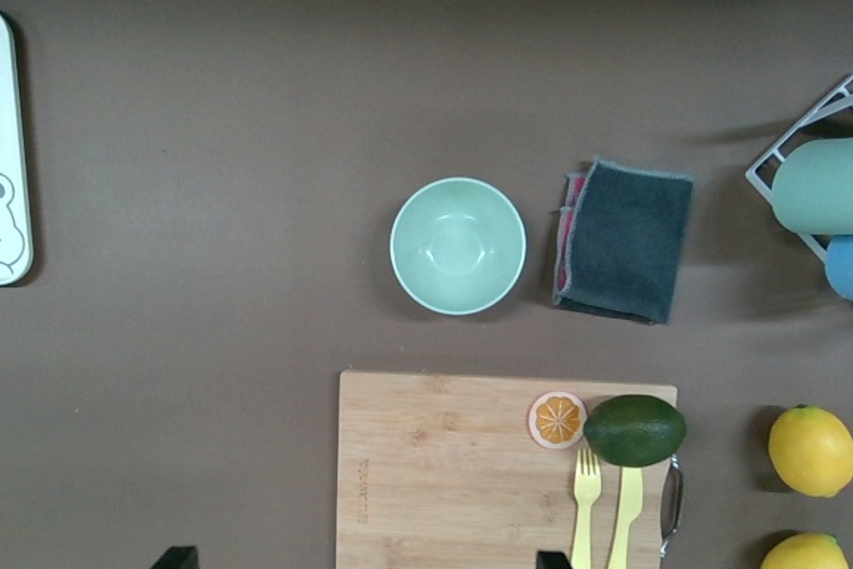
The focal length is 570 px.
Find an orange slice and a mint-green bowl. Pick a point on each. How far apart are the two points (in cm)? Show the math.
Orange slice: at (559, 413), depth ≈ 55.5 cm
Mint-green bowl: at (457, 236), depth ≈ 54.5 cm
Offset across the image ≈ 19.7 cm
Depth offset = 55.5 - 54.5 = 1.0 cm
Distance = √(offset across the image² + depth offset²) = √(19.7² + 1.0²) = 19.7 cm
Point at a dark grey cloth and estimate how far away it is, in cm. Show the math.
Pixel: (620, 249)
Edges: (568, 231), (680, 251)
Size in pixels = √((680 - 568)² + (251 - 231)²) = 114 px
Actual size ≈ 10.9 cm
Distance = focal length · actual size / size in pixels = 570 · 10.9 / 114 = 54.5 cm
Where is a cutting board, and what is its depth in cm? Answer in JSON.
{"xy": [451, 497], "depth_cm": 57.4}
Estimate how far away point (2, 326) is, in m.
0.587
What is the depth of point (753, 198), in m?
0.543
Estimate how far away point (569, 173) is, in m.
0.548
